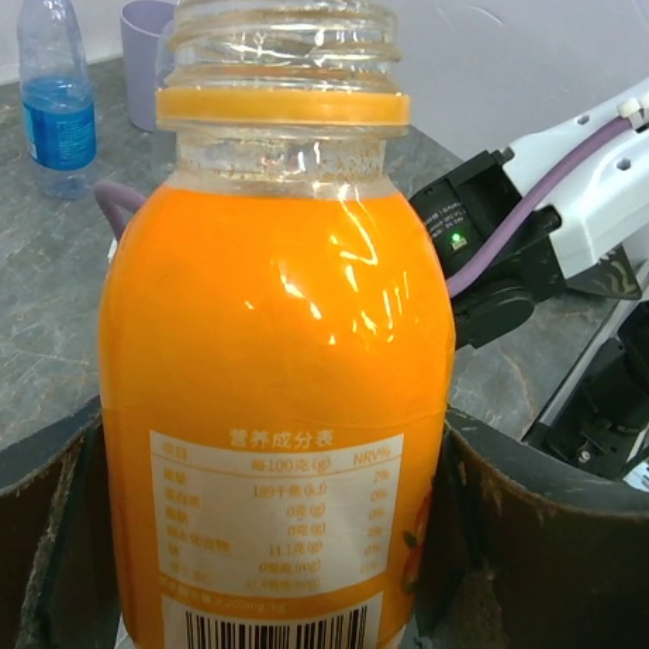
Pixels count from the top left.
Q: how far away is the open bottle seen at (276, 396) from the camera in this shot
A: 76 mm
